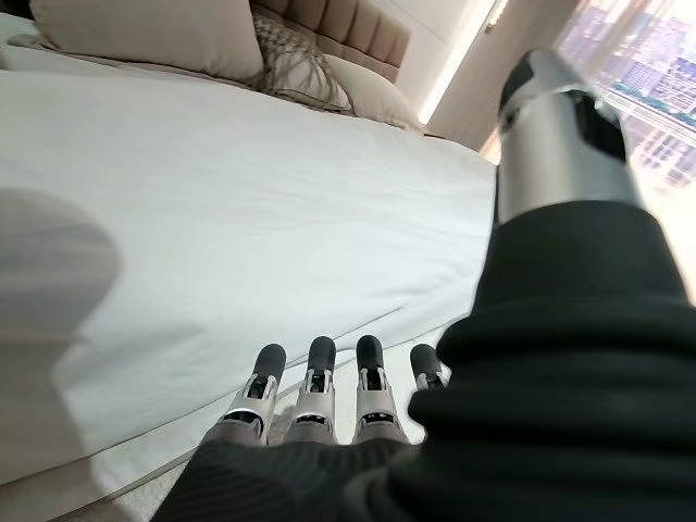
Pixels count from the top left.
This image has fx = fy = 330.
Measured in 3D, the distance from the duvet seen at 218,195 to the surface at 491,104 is 262.2cm.
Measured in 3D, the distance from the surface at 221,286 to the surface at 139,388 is 9.6cm.
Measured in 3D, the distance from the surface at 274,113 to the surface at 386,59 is 145.9cm.
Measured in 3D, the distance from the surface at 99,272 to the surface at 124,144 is 18.9cm.
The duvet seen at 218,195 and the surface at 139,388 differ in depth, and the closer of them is the surface at 139,388.
